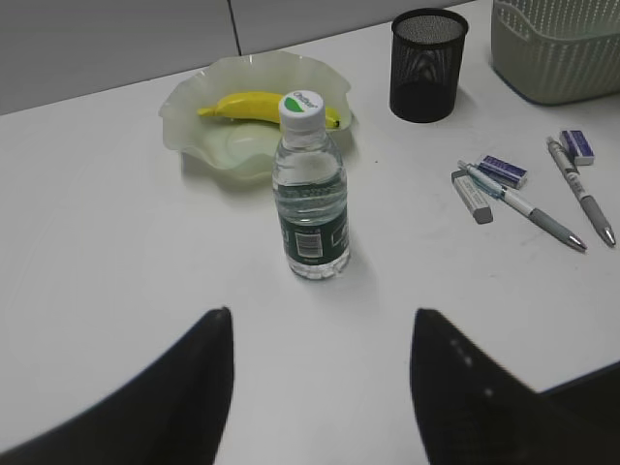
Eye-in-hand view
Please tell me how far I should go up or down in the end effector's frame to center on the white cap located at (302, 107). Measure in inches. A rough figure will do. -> up 1 inch
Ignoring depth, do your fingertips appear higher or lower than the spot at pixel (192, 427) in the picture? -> higher
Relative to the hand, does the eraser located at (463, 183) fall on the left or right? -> right
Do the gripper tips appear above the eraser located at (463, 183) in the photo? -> no
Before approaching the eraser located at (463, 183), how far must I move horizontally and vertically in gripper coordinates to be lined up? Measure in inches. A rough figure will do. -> right 6 inches / down 3 inches
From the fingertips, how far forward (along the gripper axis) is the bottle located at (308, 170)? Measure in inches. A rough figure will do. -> around 9 inches
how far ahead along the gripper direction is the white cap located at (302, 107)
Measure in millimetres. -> around 217 millimetres
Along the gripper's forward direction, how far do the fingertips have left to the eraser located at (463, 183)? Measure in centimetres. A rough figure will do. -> around 36 centimetres
